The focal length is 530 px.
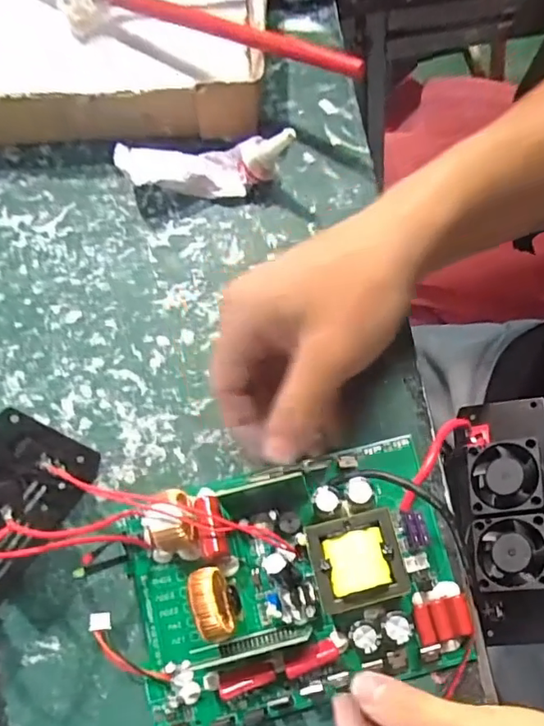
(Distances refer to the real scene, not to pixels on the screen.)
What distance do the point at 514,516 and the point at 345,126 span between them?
27.4 cm

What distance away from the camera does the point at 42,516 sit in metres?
0.30

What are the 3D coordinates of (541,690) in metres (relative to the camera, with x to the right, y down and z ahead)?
(0.215, 0.262, 0.339)

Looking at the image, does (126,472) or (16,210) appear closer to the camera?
(126,472)

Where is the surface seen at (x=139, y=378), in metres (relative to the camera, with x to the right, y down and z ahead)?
(-0.071, 0.018, 0.337)

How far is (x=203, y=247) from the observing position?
1.205 feet

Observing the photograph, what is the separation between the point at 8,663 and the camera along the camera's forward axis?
27.9 centimetres

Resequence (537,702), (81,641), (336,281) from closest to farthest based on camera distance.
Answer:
(336,281), (81,641), (537,702)

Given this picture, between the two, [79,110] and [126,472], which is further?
[79,110]

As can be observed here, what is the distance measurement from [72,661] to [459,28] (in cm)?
50.9

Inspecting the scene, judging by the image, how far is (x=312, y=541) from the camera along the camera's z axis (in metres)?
0.25

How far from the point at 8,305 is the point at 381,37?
1.096ft

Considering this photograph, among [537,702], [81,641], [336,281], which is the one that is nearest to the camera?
[336,281]

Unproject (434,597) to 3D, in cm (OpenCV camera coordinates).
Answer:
(8.8, 12.8, 25.1)

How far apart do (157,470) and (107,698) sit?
0.12 metres

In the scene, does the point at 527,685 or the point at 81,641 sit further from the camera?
the point at 527,685

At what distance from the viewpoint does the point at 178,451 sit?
31.5 cm

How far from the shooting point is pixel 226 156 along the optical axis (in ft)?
1.27

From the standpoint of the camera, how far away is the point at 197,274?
360mm

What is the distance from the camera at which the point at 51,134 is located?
407 mm

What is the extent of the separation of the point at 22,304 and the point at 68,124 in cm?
11.4

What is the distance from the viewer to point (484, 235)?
28.6cm

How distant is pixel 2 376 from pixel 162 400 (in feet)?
0.31
